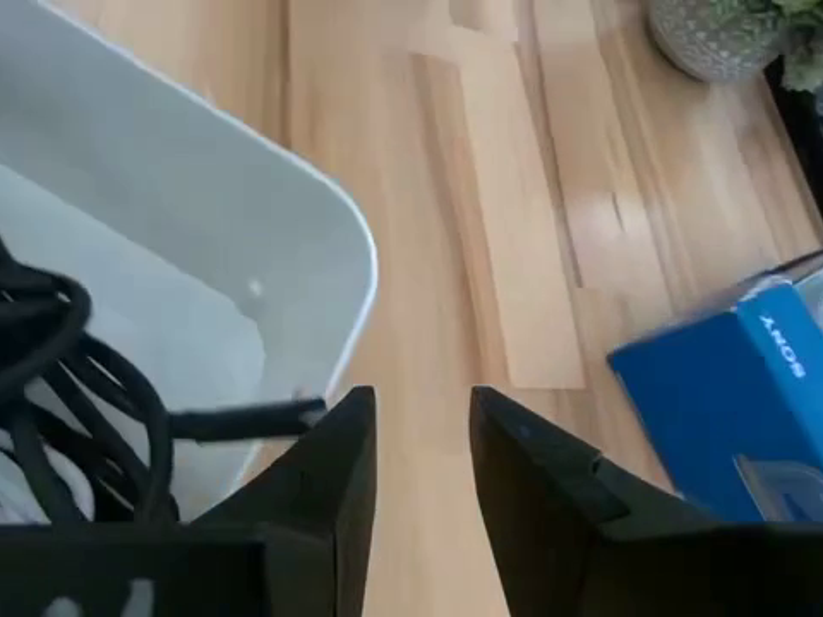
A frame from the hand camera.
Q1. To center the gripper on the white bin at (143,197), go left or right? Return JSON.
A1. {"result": "left"}

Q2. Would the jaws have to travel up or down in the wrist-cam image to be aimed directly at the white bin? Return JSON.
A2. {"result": "up"}

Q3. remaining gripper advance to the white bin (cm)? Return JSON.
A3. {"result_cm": 8.1}

